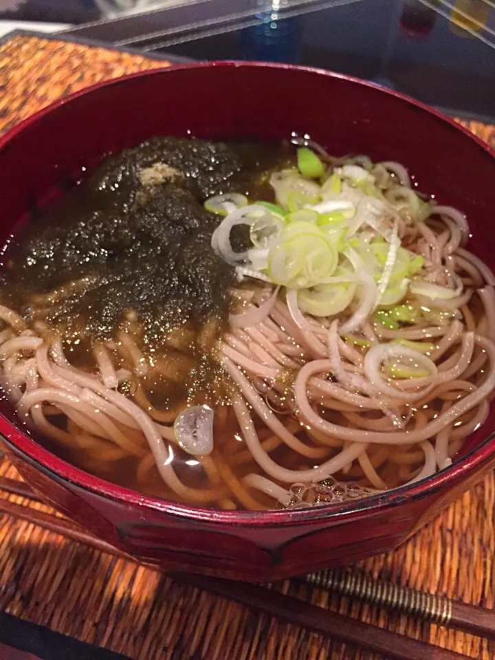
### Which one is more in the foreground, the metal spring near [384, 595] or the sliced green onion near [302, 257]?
The metal spring.

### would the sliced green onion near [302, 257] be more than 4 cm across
No.

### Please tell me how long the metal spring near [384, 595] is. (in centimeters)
4.1 cm.

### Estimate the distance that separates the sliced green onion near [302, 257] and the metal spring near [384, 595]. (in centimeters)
10.2 cm.

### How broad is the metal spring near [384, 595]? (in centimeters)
0.7 cm.

